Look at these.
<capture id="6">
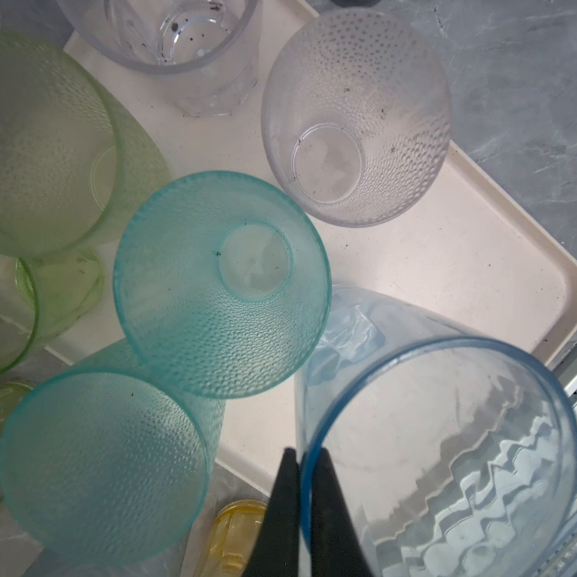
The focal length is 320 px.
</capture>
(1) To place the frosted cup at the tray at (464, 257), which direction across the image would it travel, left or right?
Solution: right
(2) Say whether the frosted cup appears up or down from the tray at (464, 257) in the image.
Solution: down
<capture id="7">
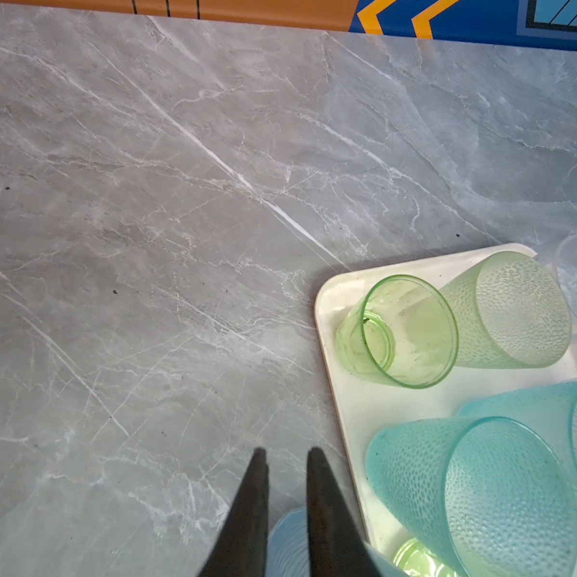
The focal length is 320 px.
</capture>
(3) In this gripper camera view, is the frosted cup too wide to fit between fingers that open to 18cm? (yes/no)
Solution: No
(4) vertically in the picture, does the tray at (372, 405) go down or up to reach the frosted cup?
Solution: up
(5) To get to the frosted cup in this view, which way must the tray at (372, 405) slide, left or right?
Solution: right
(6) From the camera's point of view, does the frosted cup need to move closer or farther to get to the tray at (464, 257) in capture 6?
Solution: farther
